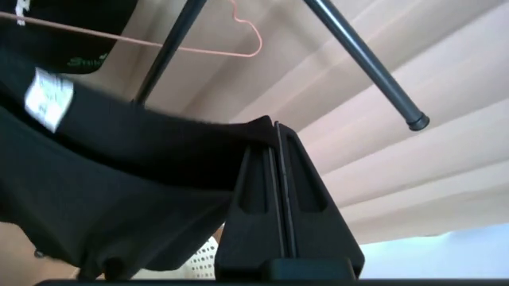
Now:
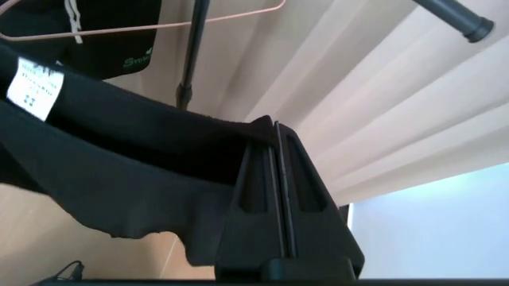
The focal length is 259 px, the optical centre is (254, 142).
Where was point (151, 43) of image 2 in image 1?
[108, 49]
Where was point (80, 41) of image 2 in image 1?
[23, 24]
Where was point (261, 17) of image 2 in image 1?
[230, 58]
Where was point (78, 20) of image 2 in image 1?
[28, 1]
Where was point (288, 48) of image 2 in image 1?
[249, 93]
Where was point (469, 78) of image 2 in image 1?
[395, 158]
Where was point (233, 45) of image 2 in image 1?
[196, 76]
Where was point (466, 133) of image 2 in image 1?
[386, 205]
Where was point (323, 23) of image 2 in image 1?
[286, 80]
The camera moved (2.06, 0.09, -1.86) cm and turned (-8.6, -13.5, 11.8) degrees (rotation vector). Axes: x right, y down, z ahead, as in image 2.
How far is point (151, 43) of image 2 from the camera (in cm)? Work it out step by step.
Match in image 1: (108, 49)
Lens distortion: small
Corrected for the turn = (108, 49) rotated by (8.6, 13.5, -11.8) degrees = (156, 40)
Disparity in x = 156 − 151 = 5 px, too small to triangulate
Depth by eye ≈ 75.7 cm
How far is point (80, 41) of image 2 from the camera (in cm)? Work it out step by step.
Match in image 1: (23, 24)
Lens distortion: small
Corrected for the turn = (23, 24) rotated by (8.6, 13.5, -11.8) degrees = (85, 39)
Disparity in x = 85 − 80 = 5 px, too small to triangulate
Depth by eye ≈ 56.0 cm
